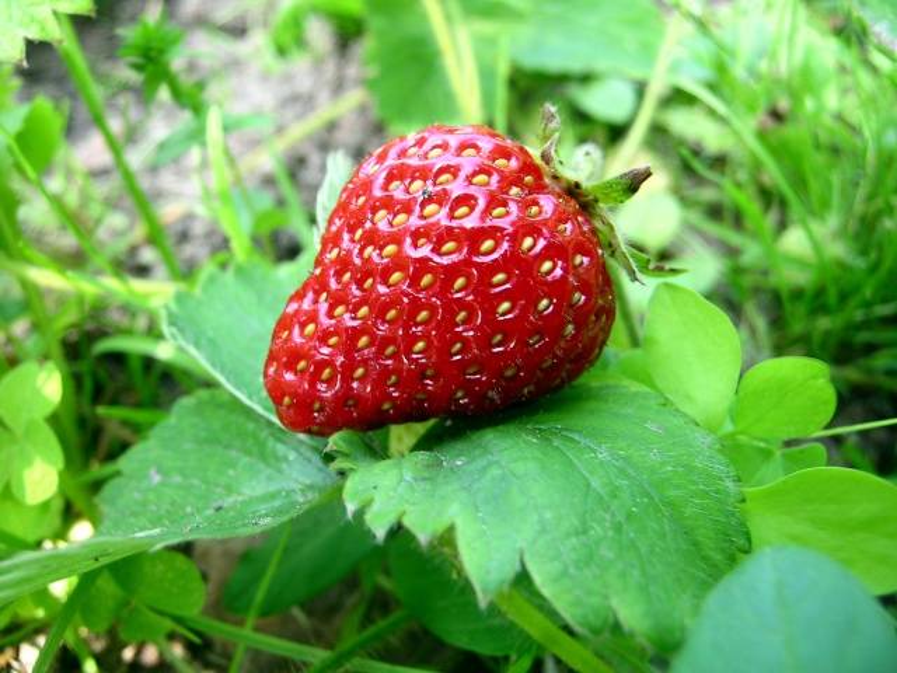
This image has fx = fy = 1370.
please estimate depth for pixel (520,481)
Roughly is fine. 12 centimetres.
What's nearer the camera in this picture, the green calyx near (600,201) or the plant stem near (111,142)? The green calyx.
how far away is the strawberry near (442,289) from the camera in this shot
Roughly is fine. 13 centimetres.
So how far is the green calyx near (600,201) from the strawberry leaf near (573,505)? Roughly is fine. 3 centimetres.
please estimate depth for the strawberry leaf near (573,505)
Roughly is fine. 12 centimetres.
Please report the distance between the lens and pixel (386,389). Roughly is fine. 13 centimetres.
